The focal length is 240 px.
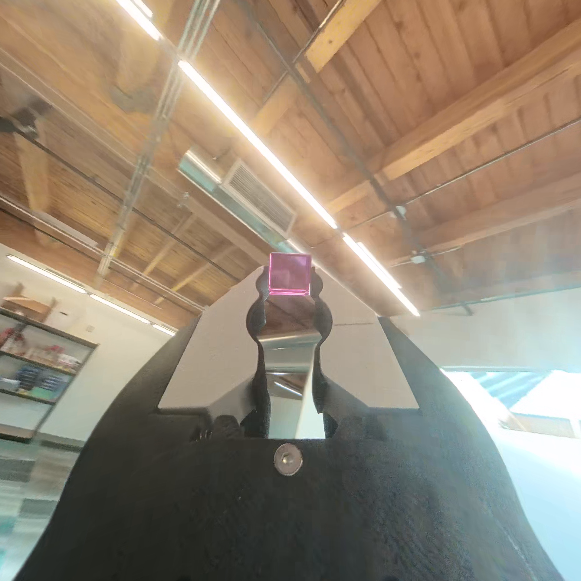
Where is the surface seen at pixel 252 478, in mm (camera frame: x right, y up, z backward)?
(-7, -36, -47)

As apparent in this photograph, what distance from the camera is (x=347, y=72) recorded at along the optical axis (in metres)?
1.72

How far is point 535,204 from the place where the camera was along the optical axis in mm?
1952

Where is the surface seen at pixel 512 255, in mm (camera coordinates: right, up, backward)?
(2378, 374, -2611)

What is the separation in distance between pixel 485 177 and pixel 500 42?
2.954 ft

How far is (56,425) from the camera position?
15.563 feet

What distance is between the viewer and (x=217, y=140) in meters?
2.41

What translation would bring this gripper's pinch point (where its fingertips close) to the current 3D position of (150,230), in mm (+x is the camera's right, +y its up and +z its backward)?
(-2332, 982, -3908)

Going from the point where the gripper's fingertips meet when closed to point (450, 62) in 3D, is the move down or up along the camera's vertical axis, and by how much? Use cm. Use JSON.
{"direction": "up", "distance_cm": 143.6}

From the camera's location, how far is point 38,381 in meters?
4.49

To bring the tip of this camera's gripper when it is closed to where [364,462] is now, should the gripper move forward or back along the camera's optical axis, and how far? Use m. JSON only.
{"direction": "back", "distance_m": 0.104}

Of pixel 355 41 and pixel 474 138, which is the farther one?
pixel 474 138

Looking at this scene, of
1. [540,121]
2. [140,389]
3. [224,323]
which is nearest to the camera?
[140,389]

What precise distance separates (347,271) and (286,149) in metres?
1.67

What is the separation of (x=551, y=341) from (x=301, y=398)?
337.3 cm

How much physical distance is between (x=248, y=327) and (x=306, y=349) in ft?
15.34

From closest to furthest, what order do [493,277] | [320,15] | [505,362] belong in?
[320,15] → [505,362] → [493,277]

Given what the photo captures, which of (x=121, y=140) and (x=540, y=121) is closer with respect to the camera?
(x=540, y=121)

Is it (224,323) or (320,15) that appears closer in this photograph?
(224,323)

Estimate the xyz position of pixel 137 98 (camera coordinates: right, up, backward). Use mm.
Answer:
(-1293, 1628, -2064)

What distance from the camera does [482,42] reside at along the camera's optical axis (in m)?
1.45

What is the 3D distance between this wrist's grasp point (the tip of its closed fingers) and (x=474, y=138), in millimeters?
2469

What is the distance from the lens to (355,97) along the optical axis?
1825 mm

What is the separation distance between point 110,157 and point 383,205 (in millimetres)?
3269

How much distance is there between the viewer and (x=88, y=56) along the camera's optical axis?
1998mm

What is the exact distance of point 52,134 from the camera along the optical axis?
9.547ft

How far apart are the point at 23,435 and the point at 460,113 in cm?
713.7
